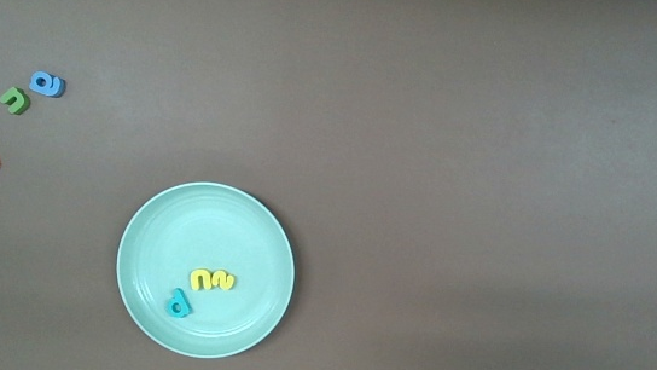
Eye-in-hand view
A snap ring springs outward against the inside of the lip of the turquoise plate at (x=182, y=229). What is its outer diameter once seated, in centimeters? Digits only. 19
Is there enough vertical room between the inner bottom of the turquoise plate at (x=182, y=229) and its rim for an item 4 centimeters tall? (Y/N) N
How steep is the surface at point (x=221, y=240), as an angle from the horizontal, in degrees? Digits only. 1
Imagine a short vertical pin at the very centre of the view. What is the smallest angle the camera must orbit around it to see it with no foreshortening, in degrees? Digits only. 89
